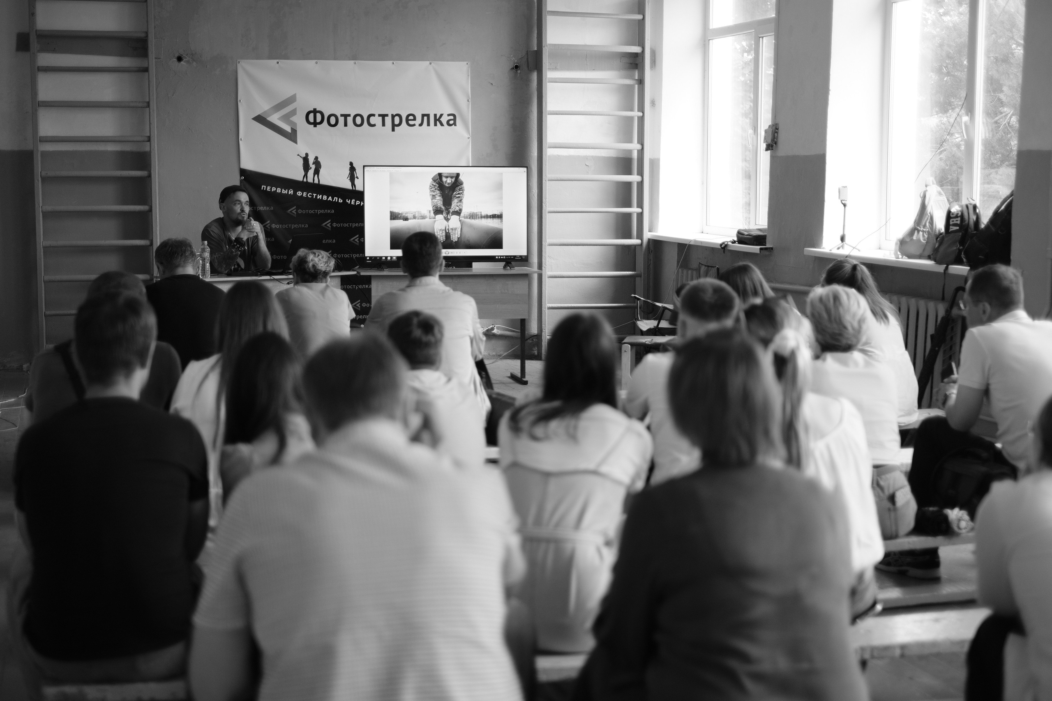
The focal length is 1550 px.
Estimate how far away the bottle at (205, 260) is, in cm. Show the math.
Endpoints: (204, 241), (204, 279)
Real size ≈ 24.0 cm
Apparent size = 279 - 241 = 38 px
Depth = focal length · real size / apparent size = 1550 · 24.0 / 38 = 978.9 cm
